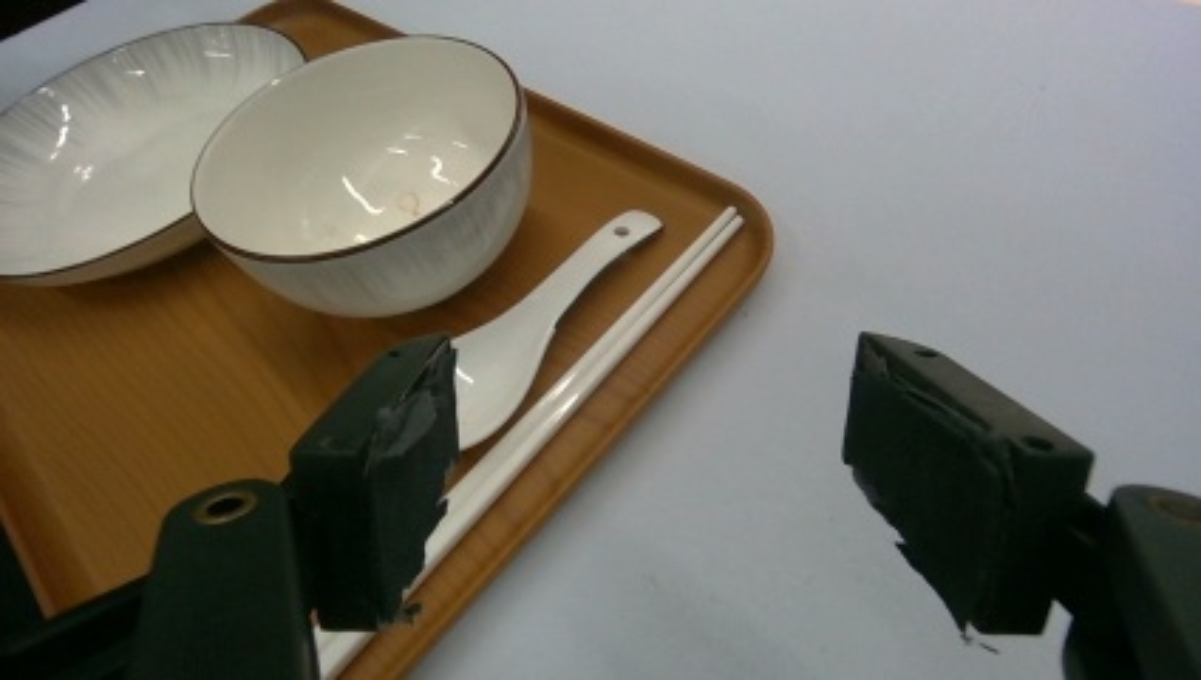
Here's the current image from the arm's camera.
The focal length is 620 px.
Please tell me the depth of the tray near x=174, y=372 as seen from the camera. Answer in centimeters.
24.7
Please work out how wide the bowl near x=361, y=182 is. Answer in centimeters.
10.7
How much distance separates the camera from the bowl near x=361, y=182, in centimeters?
25.5
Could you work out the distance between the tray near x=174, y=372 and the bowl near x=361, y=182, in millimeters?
107
